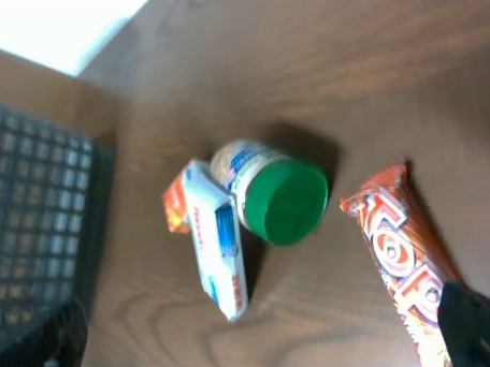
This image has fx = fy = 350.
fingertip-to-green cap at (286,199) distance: 16 centimetres
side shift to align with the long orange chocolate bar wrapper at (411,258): 9 centimetres right
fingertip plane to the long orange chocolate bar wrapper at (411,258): 10 centimetres
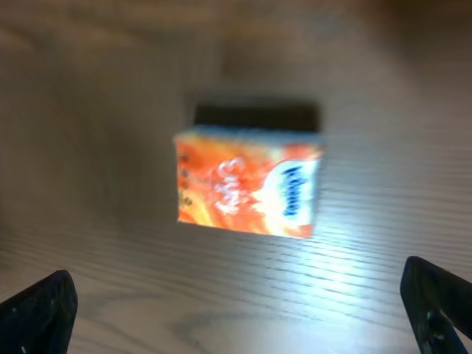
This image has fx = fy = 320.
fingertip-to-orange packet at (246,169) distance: 8 centimetres
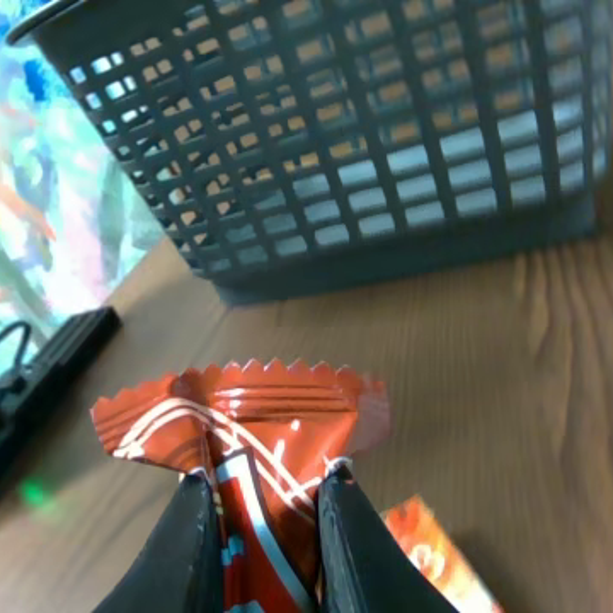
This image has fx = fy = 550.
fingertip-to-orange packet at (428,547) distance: 14 centimetres
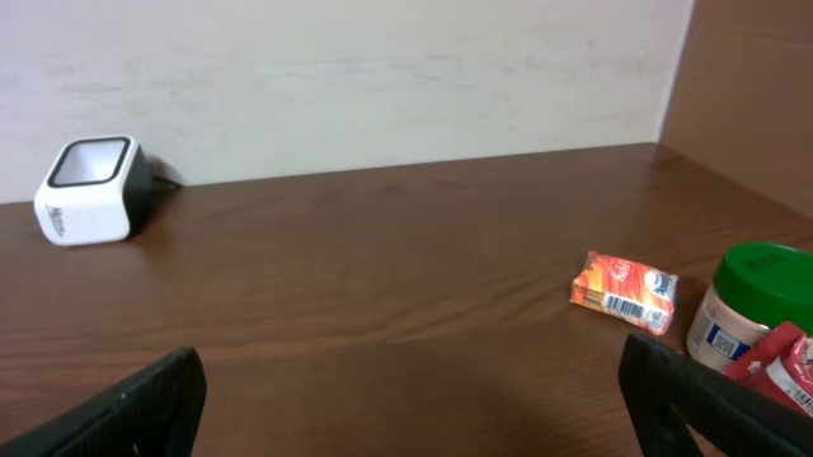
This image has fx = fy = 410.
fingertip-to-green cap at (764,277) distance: 28 centimetres
